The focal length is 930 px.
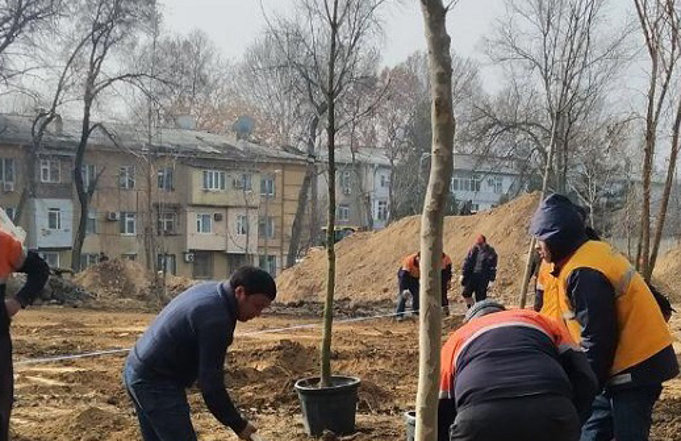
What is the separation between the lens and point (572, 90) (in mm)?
12819

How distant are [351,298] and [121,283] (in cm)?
708

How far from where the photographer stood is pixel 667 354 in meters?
4.64

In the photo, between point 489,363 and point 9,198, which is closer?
point 489,363

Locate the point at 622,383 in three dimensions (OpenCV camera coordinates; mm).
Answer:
(1400, 814, 4603)

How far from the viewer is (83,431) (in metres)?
7.68

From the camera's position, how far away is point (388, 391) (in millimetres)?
9837

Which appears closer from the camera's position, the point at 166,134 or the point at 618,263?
the point at 618,263

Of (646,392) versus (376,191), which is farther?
(376,191)

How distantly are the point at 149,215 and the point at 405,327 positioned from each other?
1166 centimetres

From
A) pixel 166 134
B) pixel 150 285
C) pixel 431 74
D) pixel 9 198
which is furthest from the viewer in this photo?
pixel 166 134

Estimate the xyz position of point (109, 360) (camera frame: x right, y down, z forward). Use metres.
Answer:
(-3.19, 1.93, 12.60)

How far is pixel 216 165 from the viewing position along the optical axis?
164ft

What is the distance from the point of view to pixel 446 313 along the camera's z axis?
1929 centimetres

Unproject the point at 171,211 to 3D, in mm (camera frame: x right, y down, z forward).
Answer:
(-9091, -452, 49719)

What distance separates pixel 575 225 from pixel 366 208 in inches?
1939

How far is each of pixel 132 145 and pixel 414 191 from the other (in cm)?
1480

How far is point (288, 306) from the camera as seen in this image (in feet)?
82.8

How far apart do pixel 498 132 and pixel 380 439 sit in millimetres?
19840

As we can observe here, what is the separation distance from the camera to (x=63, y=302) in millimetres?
22538

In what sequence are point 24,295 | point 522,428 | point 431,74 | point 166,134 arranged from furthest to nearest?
1. point 166,134
2. point 24,295
3. point 522,428
4. point 431,74

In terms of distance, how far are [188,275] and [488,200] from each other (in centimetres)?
3348

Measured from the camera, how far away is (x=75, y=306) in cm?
2249
